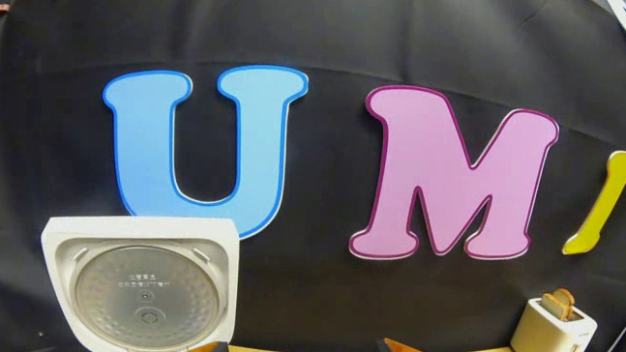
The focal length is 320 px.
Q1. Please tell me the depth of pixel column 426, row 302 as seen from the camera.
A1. 529 mm

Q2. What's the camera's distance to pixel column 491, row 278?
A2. 514 mm

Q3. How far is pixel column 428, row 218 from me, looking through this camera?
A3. 477 mm

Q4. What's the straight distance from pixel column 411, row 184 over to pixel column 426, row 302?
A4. 279 mm

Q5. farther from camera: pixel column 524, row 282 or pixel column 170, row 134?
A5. pixel column 524, row 282

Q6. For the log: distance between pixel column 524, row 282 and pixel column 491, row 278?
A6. 110 mm

